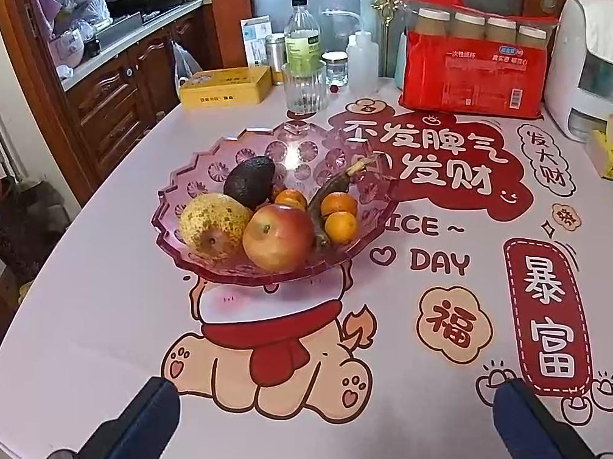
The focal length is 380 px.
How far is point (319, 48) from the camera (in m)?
0.670
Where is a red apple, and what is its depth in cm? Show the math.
Location: (278, 236)
Edges: (242, 233), (313, 245)
Size in the image = sqrt((313 - 242)**2 + (245 - 233)**2) = 72 px
Actual size ~ 6.9 cm
Distance = focal length * actual size / size in the image = 380 * 6.9 / 72 = 36.4 cm
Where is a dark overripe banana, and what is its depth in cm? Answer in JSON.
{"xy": [317, 203], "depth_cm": 42.4}
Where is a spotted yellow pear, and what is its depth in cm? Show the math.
Location: (213, 224)
Edges: (198, 253), (229, 196)
Size in the image = sqrt((229 - 198)**2 + (253 - 196)**2) = 65 px
Actual size ~ 6.5 cm
Distance = focal length * actual size / size in the image = 380 * 6.5 / 65 = 38.0 cm
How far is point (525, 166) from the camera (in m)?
0.538
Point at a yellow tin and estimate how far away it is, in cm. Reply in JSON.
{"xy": [225, 86], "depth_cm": 66.2}
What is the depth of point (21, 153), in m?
1.052
